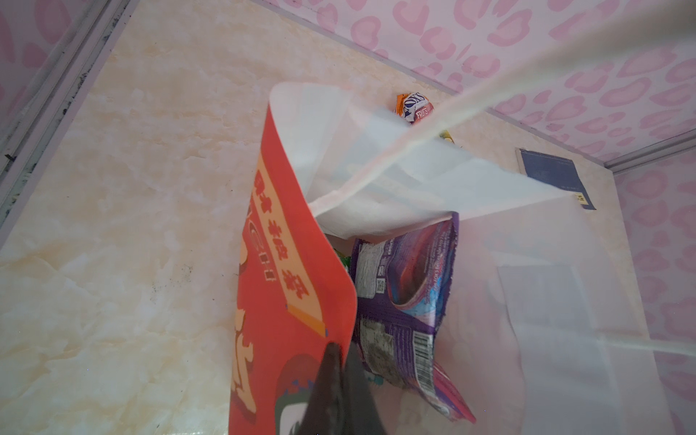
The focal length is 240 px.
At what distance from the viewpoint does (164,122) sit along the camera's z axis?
323 mm

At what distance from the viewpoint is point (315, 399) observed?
0.066 meters

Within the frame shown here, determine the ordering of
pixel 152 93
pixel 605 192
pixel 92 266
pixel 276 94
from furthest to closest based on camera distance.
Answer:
pixel 605 192 → pixel 152 93 → pixel 92 266 → pixel 276 94

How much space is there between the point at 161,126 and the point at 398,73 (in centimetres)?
42.3

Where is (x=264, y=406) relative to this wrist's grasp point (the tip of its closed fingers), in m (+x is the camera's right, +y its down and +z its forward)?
(-0.035, 0.034, 0.021)

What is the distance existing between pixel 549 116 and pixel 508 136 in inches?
5.45

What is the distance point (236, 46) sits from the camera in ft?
1.267

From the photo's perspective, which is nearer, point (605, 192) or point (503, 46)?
point (503, 46)

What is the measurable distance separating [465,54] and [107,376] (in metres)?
0.708

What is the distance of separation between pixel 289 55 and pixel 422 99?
0.801 ft

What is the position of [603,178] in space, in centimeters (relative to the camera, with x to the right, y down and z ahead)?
(70.6, -9.6, 65.0)

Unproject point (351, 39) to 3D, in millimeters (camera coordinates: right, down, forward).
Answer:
(23, -327, 480)

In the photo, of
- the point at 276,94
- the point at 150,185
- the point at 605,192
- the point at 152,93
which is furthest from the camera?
the point at 605,192

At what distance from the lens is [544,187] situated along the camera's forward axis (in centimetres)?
11.0

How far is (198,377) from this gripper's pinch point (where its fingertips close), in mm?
260

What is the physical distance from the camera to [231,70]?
373 mm

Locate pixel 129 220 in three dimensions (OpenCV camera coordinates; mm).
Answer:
(-246, 5, 283)

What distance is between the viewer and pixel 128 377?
250mm

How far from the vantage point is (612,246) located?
58.7cm

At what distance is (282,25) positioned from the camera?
0.427m

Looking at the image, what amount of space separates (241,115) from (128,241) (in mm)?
209

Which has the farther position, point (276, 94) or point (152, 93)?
point (152, 93)

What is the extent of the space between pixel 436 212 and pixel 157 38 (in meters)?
0.445

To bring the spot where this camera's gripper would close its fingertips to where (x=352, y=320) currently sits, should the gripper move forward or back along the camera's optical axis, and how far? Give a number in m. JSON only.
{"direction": "back", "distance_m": 0.021}

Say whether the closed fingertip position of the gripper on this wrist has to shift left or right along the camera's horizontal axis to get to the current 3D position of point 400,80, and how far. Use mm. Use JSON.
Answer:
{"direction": "right", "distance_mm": 122}

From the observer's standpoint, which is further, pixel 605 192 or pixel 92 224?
pixel 605 192

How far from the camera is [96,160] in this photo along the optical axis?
0.944 ft
